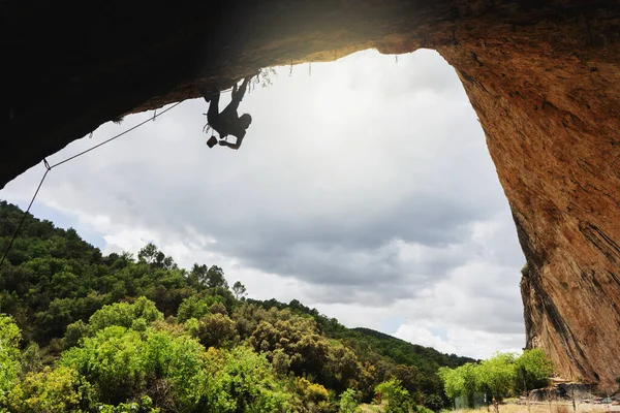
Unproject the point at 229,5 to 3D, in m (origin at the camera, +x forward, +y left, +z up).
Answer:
(4.86, 1.04, 2.62)

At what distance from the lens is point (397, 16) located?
221 inches

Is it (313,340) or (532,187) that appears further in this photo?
(313,340)

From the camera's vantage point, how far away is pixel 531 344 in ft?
155

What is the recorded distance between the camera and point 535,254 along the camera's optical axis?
26391 millimetres

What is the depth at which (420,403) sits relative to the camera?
60.1 m

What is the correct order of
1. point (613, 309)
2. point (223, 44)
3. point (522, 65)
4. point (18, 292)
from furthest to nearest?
point (18, 292), point (613, 309), point (522, 65), point (223, 44)

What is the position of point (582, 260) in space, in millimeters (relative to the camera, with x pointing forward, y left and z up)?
(20859, -15236, -3036)

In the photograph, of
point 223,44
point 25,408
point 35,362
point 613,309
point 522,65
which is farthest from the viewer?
point 35,362

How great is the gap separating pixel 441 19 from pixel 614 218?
1320cm

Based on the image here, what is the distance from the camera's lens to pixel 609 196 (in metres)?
13.2

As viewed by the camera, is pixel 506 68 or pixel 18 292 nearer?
pixel 506 68

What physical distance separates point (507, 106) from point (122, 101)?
38.0ft

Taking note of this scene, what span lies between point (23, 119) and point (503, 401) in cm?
4641

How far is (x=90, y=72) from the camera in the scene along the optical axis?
4355mm

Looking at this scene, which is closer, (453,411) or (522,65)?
(522,65)

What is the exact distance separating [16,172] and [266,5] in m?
3.76

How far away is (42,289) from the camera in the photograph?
239 ft

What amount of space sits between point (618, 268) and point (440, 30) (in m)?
18.0

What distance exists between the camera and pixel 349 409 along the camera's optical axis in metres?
41.7

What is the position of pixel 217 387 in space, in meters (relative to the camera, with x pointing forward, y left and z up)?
(19.91, 4.94, -9.68)

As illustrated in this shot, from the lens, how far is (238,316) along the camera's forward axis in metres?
68.6

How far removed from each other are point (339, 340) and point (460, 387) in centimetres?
3508
